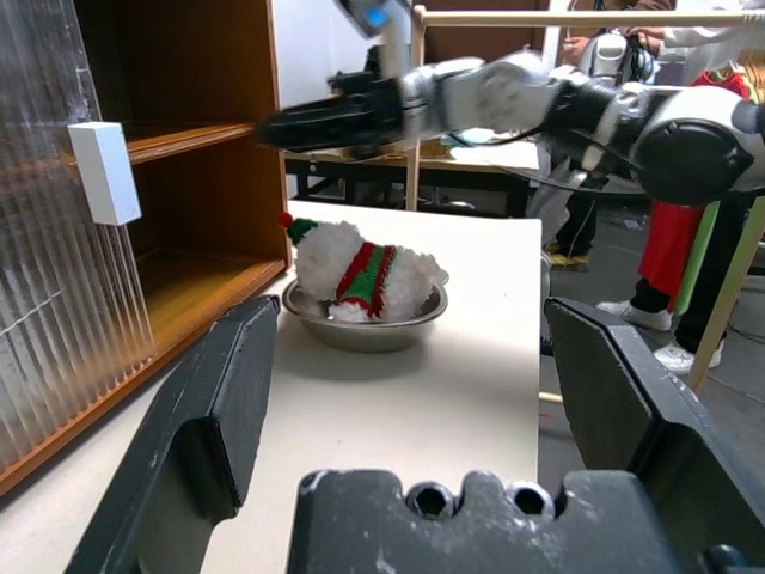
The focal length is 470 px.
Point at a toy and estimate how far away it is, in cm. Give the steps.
Position in the image: (380, 284)
Edges: (335, 319), (365, 242)
Size in pixels = √((365 − 335)² + (319 − 242)²) = 83 px
Physical size ≈ 7.2 cm
Depth = focal length × physical size / size in pixels = 470 × 7.2 / 83 = 40.8 cm
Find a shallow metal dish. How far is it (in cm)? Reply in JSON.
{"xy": [362, 337], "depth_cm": 38.6}
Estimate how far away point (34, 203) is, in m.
0.253
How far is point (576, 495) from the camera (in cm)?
6.0
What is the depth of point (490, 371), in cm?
38.7
